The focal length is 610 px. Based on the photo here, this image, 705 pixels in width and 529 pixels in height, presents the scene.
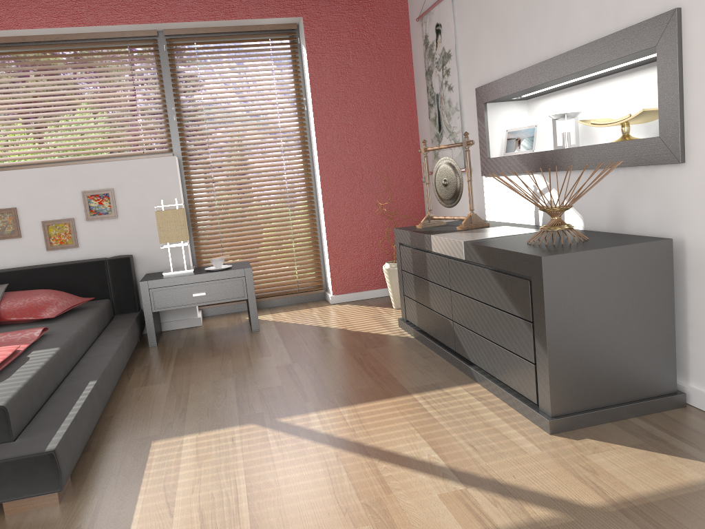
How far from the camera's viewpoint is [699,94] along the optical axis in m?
1.99

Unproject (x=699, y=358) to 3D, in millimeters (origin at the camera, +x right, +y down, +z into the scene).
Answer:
(1218, 330, 2142)

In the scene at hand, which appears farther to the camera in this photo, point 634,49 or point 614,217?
point 614,217

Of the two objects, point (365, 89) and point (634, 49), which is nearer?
point (634, 49)

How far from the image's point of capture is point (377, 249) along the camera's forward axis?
4690 mm

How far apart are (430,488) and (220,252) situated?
3214 millimetres

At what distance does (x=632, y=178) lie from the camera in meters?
2.36

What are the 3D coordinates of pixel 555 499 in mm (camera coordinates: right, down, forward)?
(555, 643, 1670)

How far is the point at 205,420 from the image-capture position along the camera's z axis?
99.2 inches

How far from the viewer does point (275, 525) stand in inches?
66.4

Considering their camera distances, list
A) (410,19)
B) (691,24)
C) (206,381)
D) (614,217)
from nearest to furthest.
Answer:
(691,24)
(614,217)
(206,381)
(410,19)

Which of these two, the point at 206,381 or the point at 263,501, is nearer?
the point at 263,501

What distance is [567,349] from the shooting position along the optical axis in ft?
6.78

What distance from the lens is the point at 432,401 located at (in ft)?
8.13

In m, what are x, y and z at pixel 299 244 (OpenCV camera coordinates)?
(-0.41, -0.15, 4.74)

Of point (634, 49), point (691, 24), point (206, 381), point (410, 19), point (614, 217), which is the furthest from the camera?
point (410, 19)

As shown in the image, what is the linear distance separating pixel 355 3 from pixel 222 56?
3.43 ft

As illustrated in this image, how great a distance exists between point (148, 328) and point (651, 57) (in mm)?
3104

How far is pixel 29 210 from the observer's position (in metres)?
4.03

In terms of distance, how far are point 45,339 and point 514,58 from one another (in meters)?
2.71

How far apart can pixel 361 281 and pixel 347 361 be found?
1.59 m

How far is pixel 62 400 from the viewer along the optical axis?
2365mm

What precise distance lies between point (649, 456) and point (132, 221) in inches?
136
